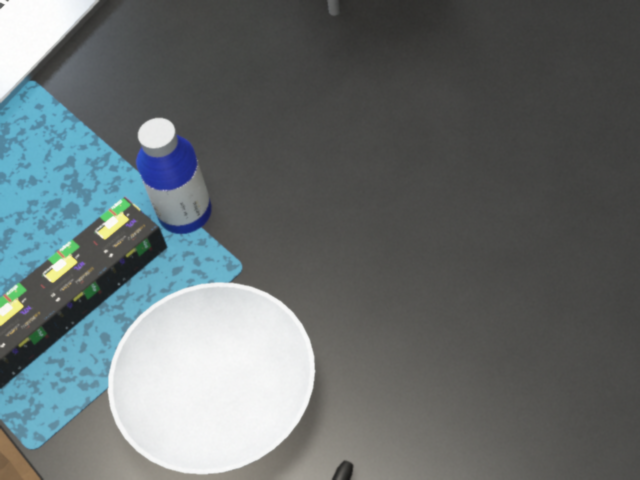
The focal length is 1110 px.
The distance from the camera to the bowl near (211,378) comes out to 912mm.
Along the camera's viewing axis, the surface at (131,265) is 960mm out.
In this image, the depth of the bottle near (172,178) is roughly 922mm.
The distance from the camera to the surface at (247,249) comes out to 979mm.
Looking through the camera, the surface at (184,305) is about 911mm away.
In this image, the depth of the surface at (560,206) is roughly 972mm.
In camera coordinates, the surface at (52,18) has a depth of 1130mm.
